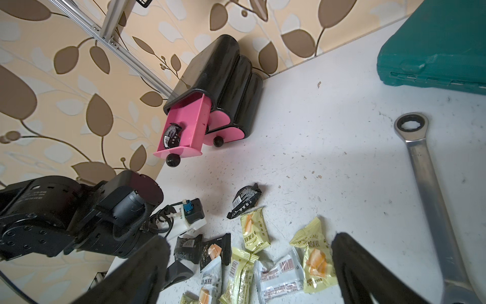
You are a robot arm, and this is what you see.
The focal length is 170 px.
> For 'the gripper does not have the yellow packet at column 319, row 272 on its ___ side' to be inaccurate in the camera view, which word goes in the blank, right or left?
right
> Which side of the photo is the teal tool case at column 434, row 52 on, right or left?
right
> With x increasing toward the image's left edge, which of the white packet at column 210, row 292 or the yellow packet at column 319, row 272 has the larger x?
the white packet
